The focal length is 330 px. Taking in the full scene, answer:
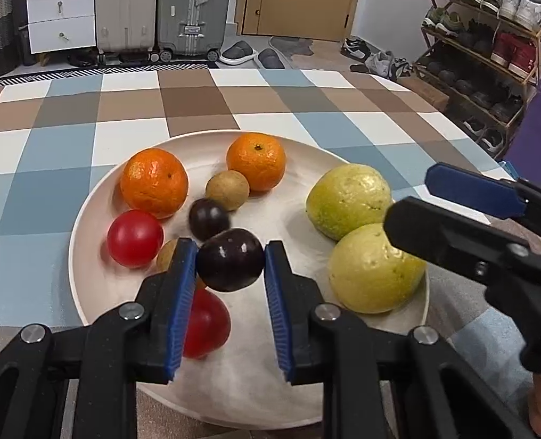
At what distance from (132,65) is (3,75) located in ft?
2.712

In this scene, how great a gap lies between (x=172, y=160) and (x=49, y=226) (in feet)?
0.295

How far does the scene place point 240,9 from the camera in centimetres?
225.8

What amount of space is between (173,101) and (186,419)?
0.277m

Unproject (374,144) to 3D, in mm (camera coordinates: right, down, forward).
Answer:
(105, -71, 309)

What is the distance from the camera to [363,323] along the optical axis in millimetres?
80

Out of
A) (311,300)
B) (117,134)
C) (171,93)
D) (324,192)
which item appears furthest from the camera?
(171,93)

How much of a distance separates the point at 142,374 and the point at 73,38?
1.958 m

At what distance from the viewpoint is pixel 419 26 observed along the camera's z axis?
1963mm

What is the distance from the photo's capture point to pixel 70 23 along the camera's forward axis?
4.243 feet

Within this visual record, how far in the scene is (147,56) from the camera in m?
1.629

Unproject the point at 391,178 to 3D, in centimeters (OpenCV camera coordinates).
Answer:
(10.8, -3.3, 27.5)

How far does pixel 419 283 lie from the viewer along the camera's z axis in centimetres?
16.5

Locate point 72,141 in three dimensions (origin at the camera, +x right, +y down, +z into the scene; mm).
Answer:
(-161, -60, 227)

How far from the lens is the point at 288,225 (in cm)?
20.7

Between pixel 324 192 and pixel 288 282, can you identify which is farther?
pixel 324 192

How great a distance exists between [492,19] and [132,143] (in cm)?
165.7

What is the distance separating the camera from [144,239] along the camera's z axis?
0.497ft

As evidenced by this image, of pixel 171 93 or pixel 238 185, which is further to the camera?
pixel 171 93

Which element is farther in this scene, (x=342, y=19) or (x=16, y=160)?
(x=342, y=19)

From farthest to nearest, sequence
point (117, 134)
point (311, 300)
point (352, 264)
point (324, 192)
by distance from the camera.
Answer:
point (117, 134) → point (324, 192) → point (352, 264) → point (311, 300)

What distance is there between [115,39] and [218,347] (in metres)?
1.905

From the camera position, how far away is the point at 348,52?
2445mm
